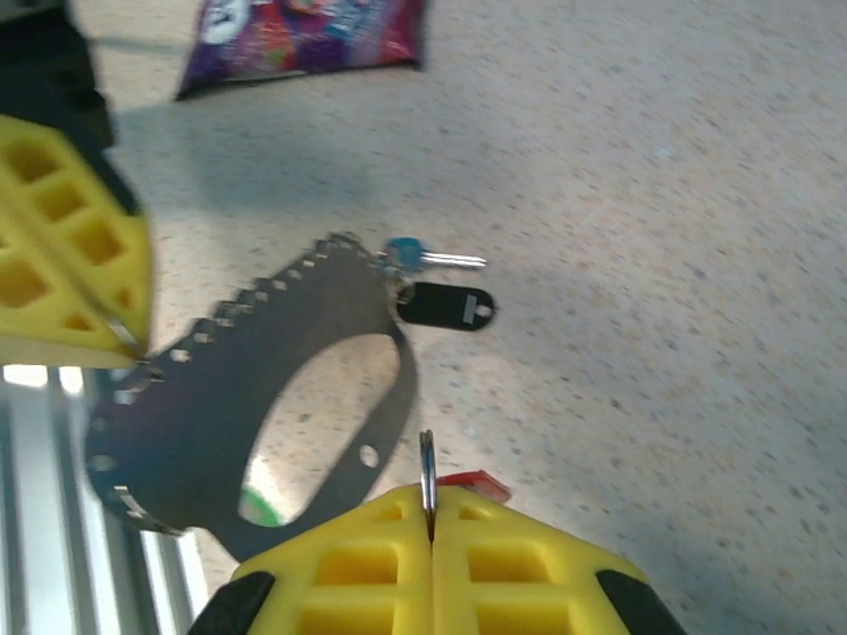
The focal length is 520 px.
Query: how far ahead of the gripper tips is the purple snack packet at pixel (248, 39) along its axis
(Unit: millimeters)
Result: 296 millimeters.
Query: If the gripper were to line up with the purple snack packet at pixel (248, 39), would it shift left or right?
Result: Left.
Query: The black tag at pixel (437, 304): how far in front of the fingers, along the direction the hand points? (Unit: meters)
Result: 0.158 meters.
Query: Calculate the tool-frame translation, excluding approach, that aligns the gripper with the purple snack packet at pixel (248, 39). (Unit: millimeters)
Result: 113 millimeters left, 89 millimeters up.
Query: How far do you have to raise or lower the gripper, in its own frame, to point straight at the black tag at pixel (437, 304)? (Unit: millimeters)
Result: 30 millimeters down.
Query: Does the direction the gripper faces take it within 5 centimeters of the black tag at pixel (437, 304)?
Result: Yes.
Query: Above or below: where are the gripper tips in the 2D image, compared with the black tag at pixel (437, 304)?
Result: Below.
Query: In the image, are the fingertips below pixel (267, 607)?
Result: No.
